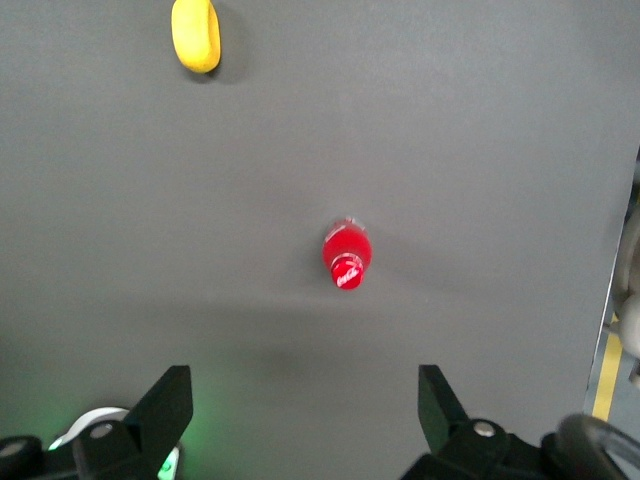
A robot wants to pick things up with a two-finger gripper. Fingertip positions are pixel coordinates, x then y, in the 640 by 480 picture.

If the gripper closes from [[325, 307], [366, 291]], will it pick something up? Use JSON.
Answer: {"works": false, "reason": "slips"}

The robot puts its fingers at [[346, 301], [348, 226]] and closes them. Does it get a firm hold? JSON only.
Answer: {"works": true}

